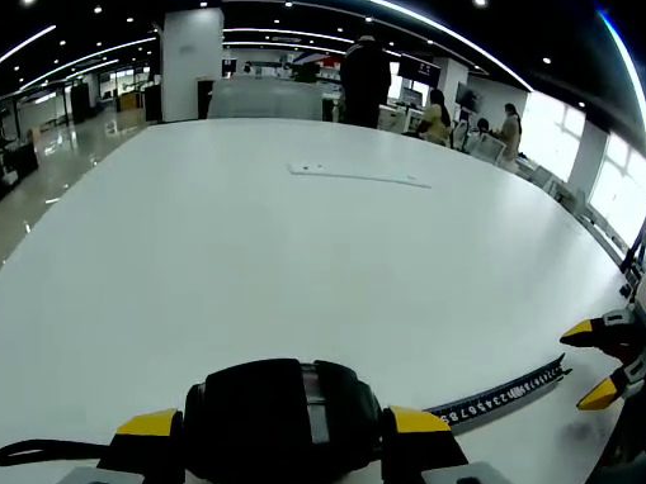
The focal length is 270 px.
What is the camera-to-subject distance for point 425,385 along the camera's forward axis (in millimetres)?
170

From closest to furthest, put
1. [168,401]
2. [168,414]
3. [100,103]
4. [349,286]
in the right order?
[168,414]
[168,401]
[349,286]
[100,103]

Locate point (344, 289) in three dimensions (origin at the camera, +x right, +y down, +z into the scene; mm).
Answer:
(20, 43, 241)

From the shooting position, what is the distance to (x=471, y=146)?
10.460 ft

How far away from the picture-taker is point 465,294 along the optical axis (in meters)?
0.268

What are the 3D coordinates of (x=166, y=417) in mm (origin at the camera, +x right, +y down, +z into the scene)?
(-59, 65, 73)

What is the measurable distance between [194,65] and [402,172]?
5591 millimetres

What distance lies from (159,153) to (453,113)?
3.904 metres

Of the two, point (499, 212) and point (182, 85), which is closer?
point (499, 212)

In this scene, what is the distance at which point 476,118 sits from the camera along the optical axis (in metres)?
3.162

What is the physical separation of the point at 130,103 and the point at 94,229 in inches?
239.81

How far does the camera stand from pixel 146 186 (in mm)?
358

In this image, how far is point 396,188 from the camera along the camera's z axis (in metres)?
0.488

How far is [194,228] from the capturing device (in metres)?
0.281

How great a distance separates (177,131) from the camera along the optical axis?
683 mm

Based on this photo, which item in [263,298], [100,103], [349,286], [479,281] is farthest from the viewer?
[100,103]

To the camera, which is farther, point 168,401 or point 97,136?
point 97,136

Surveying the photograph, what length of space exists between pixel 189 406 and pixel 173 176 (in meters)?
0.414

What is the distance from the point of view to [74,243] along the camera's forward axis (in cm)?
22.5

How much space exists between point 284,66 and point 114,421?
6111 mm

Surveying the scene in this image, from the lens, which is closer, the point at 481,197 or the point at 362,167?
the point at 362,167

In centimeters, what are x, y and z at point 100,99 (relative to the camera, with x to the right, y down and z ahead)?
(-456.9, -337.8, 370.2)

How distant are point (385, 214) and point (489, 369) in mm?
251
